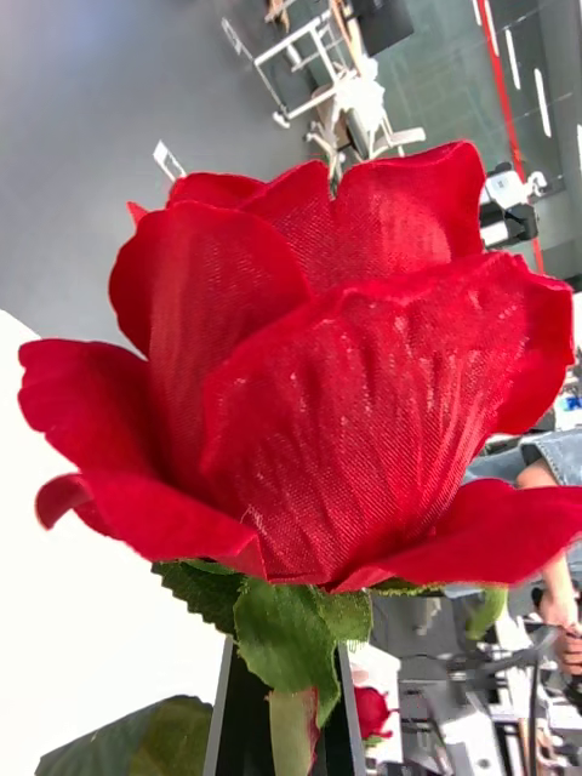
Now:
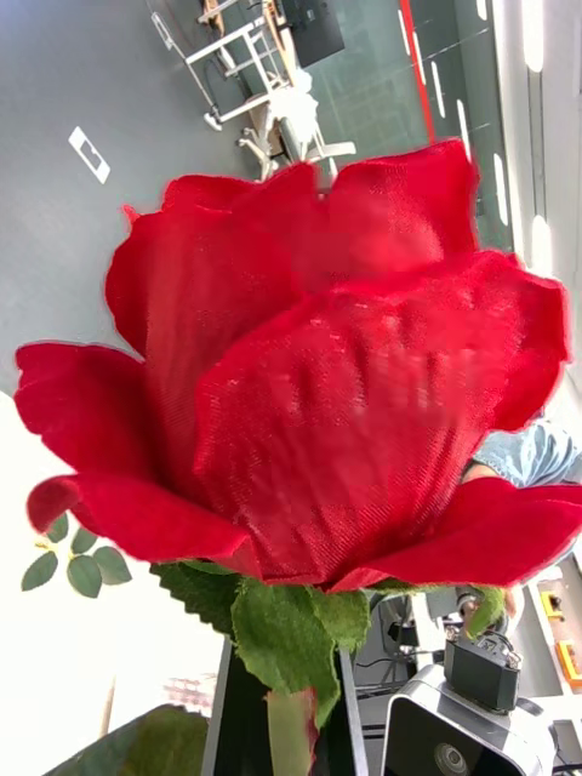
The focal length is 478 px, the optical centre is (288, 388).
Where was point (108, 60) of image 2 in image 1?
[184, 72]
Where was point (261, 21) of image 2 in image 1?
[328, 14]
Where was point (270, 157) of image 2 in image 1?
[337, 149]
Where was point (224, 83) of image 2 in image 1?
[291, 78]
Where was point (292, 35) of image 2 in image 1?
[359, 25]
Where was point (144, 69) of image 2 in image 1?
[216, 76]
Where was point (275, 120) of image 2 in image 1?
[342, 111]
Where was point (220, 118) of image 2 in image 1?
[287, 115]
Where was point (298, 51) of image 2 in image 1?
[365, 40]
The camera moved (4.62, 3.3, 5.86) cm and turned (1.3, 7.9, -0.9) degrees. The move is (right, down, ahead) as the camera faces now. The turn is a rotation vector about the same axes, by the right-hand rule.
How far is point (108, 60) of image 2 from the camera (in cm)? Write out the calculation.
Match in image 1: (184, 72)
Lens distortion: too large to triangulate
Depth ≈ 252.0 cm
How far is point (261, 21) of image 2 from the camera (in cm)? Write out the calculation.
Match in image 1: (328, 14)
Lens distortion: too large to triangulate
Depth ≈ 343.0 cm
